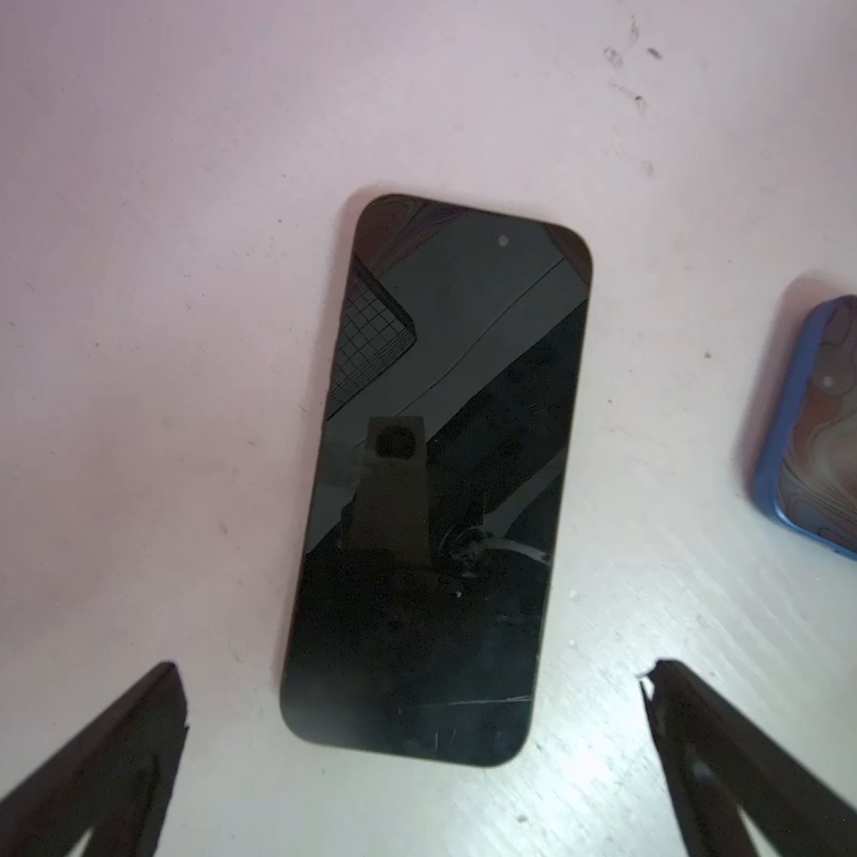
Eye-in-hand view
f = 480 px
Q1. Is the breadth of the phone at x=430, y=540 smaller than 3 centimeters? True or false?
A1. False

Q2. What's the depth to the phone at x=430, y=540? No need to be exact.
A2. About 14 centimeters

